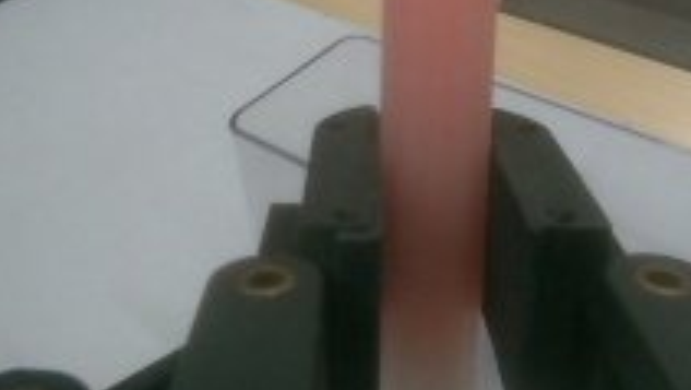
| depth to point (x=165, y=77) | 40.4 centimeters. |
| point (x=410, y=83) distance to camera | 8.2 centimeters. |
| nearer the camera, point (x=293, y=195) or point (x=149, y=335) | Point (x=293, y=195). |
